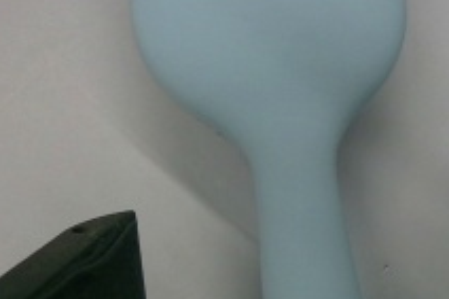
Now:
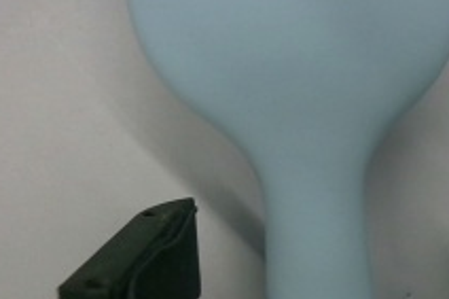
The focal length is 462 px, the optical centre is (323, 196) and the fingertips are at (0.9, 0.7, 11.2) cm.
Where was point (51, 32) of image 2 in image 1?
[63, 66]
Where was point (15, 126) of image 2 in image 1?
[34, 146]
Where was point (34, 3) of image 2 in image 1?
[47, 43]
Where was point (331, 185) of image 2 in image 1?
[308, 165]
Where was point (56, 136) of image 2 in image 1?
[70, 153]
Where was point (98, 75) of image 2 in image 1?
[105, 99]
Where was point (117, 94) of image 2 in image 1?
[123, 114]
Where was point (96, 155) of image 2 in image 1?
[107, 168]
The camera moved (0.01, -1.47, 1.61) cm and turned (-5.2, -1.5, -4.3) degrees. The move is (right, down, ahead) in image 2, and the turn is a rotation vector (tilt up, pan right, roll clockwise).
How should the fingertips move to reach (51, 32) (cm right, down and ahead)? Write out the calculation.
In image 1: (63, 66)
Lens distortion: small
With the camera's turn undone = (63, 66) rotated by (5.2, 1.5, 4.3) degrees = (83, 2)
Shift in x = 83 − 51 = 32 px
Pixels from centre = 83 − 323 = -240 px
Depth = (focal length × move right − pixels from centre × move ahead) ÷ shift = (462 × 0.01 − (-240) × 1.61) ÷ 32 = (4.62 − (-386.4)) ÷ 32 = 391.02 ÷ 32 = 12.2 cm
Right of the camera = (x − centre x) × depth ÷ focal length = (51 − 323) × 12.2 ÷ 462 = -7.2 cm
Down from the camera = (y − centre y) × depth ÷ focal length = (32 − 196) × 12.2 ÷ 462 = -4.3 cm
Offset = (right, down, depth) − fingertips = (-7.2, -4.3, 12.2) − (0.9, 0.7, 11.2) = (-8.1, -5.0, 1.0) cm
Would closing now pinch that exact spot? no
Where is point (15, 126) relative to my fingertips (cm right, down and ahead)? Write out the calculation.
In image 1: (34, 146)
Lens distortion: small
With the camera's turn undone = (34, 146) rotated by (5.2, 1.5, 4.3) degrees = (52, 83)
Shift in y = 83 − 126 = -43 px
Pixels from centre = 83 − 196 = -113 px
Depth = (focal length × move down − pixels from centre × move ahead) ÷ shift = (462 × (-1.47) − (-113) × 1.61) ÷ (-43) = (-679.14 − (-181.93)) ÷ (-43) = -497.21 ÷ (-43) = 11.6 cm
Right of the camera = (x − centre x) × depth ÷ focal length = (15 − 323) × 11.6 ÷ 462 = -7.7 cm
Down from the camera = (y − centre y) × depth ÷ focal length = (126 − 196) × 11.6 ÷ 462 = -1.8 cm
Offset = (right, down, depth) − fingertips = (-7.7, -1.8, 11.6) − (0.9, 0.7, 11.2) = (-8.6, -2.5, 0.4) cm
Would closing now pinch that exact spot? no
